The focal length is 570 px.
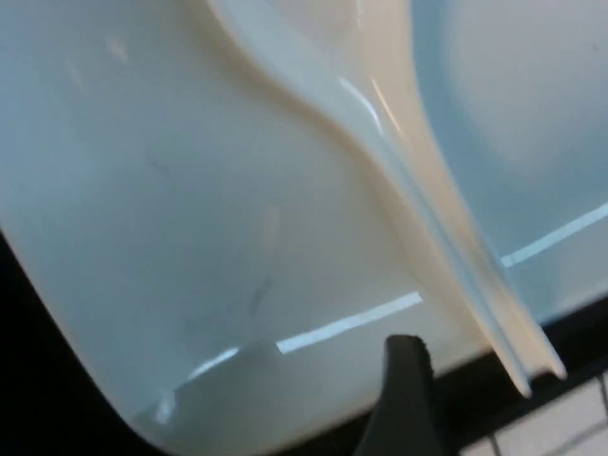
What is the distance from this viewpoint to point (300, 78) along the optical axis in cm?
14.5

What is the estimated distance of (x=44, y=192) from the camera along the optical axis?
13.9 centimetres

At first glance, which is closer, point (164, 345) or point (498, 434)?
point (164, 345)

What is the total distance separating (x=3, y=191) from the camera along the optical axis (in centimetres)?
13.7

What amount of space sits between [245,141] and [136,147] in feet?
0.088

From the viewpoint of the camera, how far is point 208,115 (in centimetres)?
14.3

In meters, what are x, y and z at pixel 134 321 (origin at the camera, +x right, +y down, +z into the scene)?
(-0.045, 0.025, 0.153)

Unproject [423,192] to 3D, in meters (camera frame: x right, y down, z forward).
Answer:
(0.034, -0.010, 0.164)

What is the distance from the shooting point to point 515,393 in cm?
18.9

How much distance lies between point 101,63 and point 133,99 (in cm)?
1.0

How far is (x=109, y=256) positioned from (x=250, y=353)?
0.156 ft

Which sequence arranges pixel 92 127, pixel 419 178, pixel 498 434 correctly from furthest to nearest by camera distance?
pixel 498 434 > pixel 419 178 > pixel 92 127

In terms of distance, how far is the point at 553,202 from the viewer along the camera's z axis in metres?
0.175

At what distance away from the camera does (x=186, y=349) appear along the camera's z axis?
158mm

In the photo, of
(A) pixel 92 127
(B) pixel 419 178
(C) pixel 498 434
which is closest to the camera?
(A) pixel 92 127

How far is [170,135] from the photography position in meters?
0.142

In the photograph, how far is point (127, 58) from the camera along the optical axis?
0.135 m

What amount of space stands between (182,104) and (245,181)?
2.5 cm

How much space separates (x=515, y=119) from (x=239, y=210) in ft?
0.271

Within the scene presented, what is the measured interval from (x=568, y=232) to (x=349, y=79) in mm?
87

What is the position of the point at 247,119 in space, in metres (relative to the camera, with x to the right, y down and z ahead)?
(-0.014, -0.027, 0.146)

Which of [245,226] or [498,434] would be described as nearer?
[245,226]

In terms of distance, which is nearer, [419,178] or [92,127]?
[92,127]
